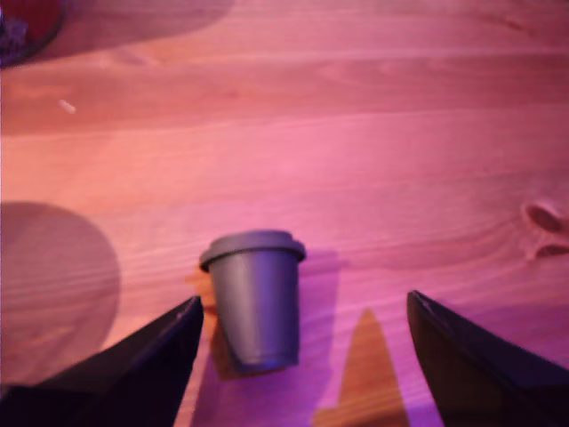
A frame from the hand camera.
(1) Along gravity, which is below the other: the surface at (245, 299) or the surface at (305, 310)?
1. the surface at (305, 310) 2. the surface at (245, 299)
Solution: 1
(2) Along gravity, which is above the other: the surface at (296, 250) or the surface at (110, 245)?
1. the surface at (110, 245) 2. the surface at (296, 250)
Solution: 2
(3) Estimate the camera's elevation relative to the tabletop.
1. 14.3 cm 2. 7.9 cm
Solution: 1
